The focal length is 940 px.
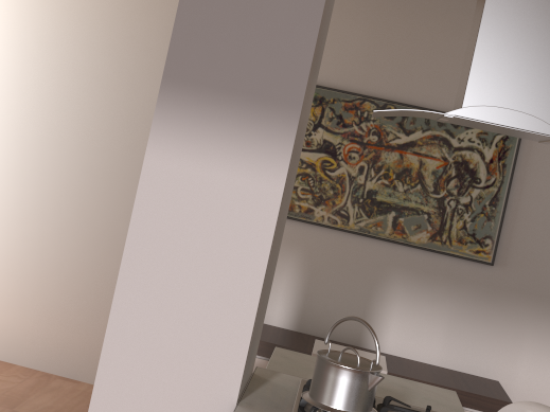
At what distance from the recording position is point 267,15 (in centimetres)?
256

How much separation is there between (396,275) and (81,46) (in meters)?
2.32

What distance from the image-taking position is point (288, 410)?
2.68 m

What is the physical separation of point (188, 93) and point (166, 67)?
96 mm

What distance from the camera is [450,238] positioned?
544 cm

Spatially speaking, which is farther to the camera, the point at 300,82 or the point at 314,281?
the point at 314,281

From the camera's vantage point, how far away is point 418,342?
549 centimetres

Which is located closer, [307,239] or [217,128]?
[217,128]

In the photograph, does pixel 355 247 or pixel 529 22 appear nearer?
pixel 529 22

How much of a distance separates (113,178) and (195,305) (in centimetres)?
312

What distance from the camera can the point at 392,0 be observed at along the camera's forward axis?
5.43m

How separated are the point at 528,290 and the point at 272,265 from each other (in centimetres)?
299

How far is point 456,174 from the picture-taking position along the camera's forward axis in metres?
5.42

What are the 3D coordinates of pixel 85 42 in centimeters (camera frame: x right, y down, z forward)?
(-115, -99, 560)

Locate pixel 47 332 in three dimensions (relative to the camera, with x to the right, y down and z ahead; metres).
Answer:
(-1.37, 0.76, 5.69)

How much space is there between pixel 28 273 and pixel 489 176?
279 centimetres

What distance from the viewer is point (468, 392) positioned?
495 cm

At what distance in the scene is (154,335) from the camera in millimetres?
2627

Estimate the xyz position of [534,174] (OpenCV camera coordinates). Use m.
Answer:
(1.47, -0.18, 5.40)

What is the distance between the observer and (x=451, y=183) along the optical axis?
214 inches

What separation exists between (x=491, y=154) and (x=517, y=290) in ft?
2.59
